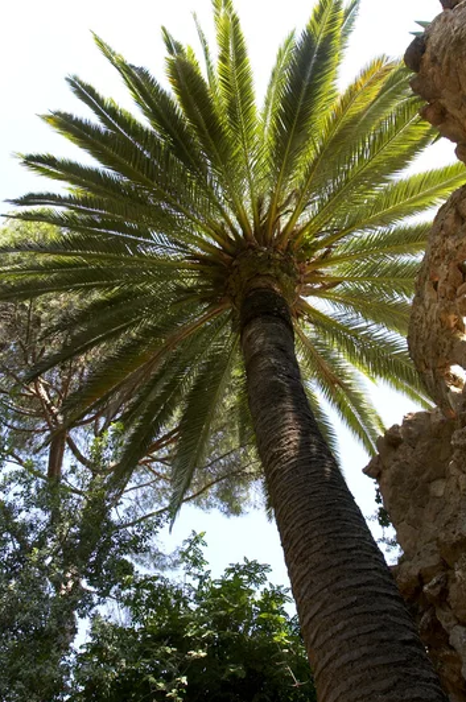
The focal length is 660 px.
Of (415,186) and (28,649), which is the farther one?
(415,186)

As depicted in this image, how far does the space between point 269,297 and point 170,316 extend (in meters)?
2.04

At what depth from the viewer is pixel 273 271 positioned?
808 cm

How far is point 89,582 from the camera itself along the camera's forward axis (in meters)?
7.76

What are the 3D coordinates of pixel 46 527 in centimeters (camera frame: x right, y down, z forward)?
(-228, 216, 814)

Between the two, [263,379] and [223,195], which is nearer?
[263,379]

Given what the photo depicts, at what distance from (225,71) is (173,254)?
2.38m

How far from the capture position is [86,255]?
854 centimetres

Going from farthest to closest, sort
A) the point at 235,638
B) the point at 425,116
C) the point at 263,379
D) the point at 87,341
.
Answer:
the point at 87,341 > the point at 235,638 > the point at 263,379 > the point at 425,116

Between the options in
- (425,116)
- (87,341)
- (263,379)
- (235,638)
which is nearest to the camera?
(425,116)

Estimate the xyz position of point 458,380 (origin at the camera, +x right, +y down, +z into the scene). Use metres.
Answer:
(1.86, 0.24, 5.48)

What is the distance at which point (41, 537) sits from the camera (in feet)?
26.5

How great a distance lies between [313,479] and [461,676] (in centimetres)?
156

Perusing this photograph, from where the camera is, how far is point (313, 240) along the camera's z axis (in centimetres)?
878

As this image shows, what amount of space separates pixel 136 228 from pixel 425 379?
14.7ft

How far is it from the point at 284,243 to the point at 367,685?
5.93m

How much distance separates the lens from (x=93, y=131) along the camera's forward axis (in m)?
8.23

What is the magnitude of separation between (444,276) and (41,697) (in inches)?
215

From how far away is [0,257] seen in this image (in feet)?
41.1

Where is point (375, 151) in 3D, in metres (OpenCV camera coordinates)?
(1.74, -2.44, 8.00)

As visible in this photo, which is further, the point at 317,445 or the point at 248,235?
the point at 248,235

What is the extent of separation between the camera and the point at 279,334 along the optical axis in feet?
22.5

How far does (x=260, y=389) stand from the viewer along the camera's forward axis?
6.07m
